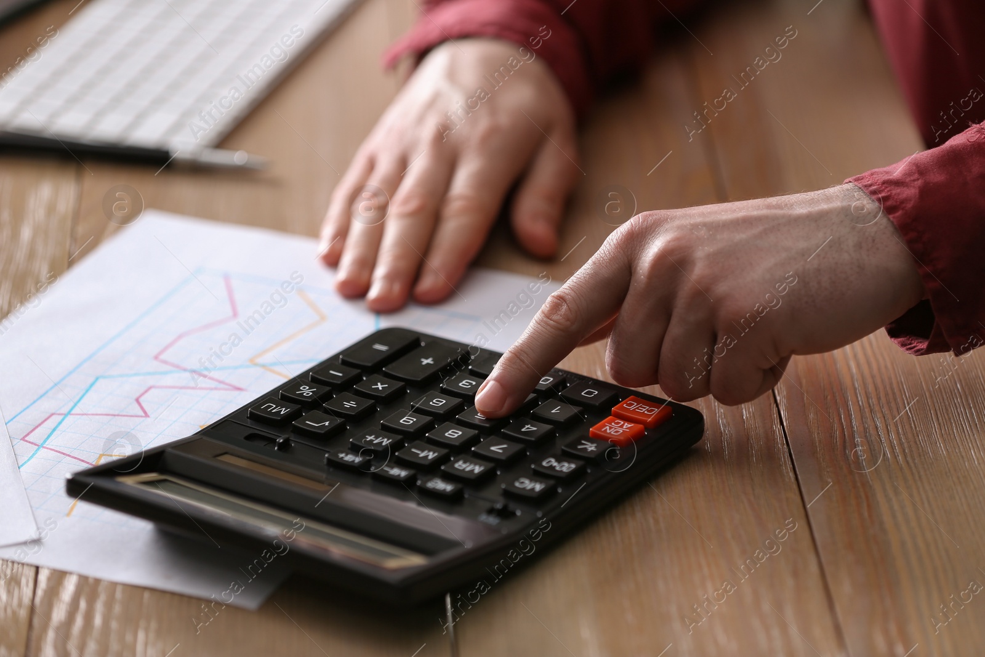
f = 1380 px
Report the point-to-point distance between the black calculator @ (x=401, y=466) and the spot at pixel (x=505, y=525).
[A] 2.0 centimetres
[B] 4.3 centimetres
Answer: B
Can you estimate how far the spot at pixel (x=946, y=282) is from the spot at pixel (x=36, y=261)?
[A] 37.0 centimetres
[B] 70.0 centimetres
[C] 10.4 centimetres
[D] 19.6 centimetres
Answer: A
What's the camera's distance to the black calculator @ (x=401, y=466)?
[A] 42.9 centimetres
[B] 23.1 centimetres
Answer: A
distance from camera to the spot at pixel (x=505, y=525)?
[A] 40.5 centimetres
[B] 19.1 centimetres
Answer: A
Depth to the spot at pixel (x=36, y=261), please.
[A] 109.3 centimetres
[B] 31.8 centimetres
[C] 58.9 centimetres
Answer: C
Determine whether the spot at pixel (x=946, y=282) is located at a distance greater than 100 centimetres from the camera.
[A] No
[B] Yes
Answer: A
